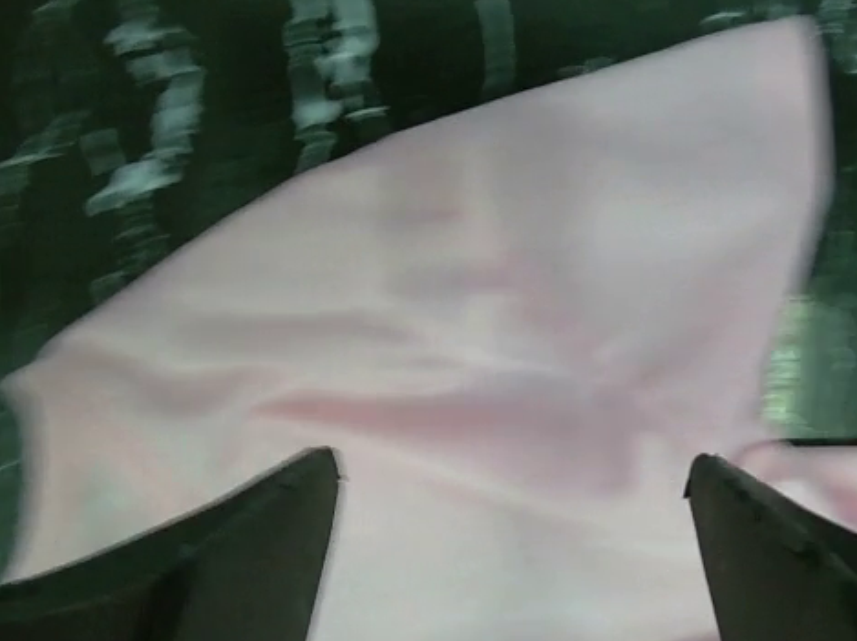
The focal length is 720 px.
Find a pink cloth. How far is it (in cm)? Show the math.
Location: (486, 294)
Opposite edges: (24, 496), (763, 380)
Size in pixels = sqrt((763 - 24)^2 + (496 - 380)^2) = 748 px
Physical size ≈ 25.6 cm
Distance from the camera = focal length * physical size / size in pixels = 720 * 25.6 / 748 = 24.6 cm
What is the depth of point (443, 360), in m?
0.24
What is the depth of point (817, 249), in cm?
24.7
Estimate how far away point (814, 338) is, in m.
0.26
